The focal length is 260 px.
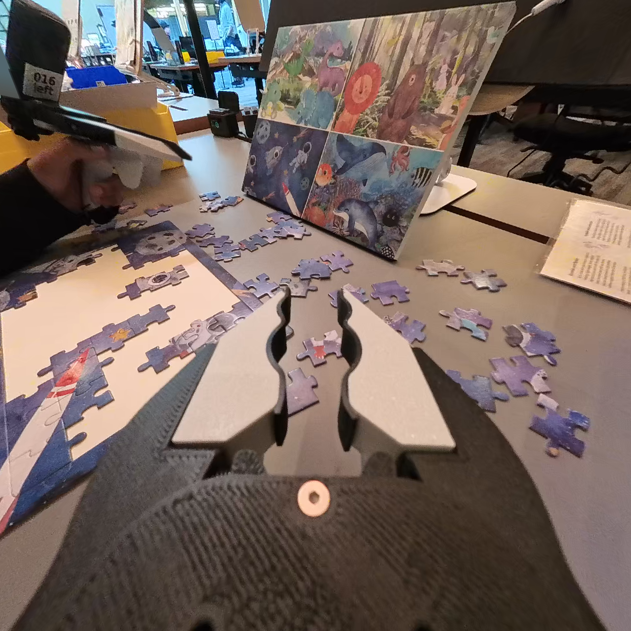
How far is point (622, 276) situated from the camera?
0.869 feet

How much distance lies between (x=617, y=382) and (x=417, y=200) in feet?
0.714

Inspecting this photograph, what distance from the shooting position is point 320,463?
0.534 feet

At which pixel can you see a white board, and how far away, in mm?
(102, 307), 270 mm

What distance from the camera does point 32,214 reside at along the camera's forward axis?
0.312 meters

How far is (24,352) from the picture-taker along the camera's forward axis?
0.767ft

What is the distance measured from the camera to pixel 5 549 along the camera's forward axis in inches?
5.54

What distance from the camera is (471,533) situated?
0.045 metres

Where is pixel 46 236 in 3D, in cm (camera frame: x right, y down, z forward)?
(-33.6, -9.9, 33.1)

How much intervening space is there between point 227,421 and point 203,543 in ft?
0.087

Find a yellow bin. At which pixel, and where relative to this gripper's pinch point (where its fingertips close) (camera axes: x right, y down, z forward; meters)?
(150, 119), offset (-0.305, -0.347, 0.336)

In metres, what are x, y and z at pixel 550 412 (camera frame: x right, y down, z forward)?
(0.157, 0.065, 0.177)

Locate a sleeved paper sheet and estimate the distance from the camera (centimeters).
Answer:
(594,249), 29.8 centimeters

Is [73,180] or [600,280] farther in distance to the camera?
[73,180]

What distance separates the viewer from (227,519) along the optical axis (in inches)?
1.85

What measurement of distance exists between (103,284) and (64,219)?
0.125 m

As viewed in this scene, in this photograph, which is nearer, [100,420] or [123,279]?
[100,420]

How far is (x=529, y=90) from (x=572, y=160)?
312.5cm

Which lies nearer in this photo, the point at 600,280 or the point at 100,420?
the point at 100,420

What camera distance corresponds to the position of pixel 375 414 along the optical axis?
0.070 metres
